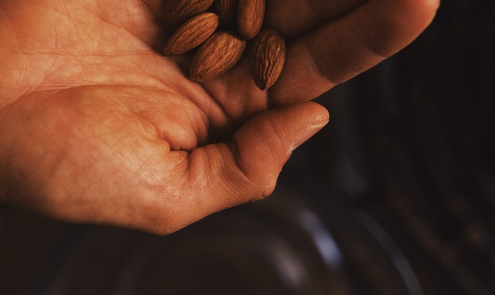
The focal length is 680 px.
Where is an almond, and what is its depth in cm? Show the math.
Location: (268, 58)
Opposite edges: (263, 89), (271, 29)
Apparent span = sqrt((271 - 263)^2 + (89 - 29)^2) = 61 px
True span: about 2.2 cm
Depth = focal length * true span / apparent span = 680 * 2.2 / 61 = 24.5 cm
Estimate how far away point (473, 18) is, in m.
0.321
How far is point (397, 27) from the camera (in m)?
0.226
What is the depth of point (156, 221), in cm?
23.3
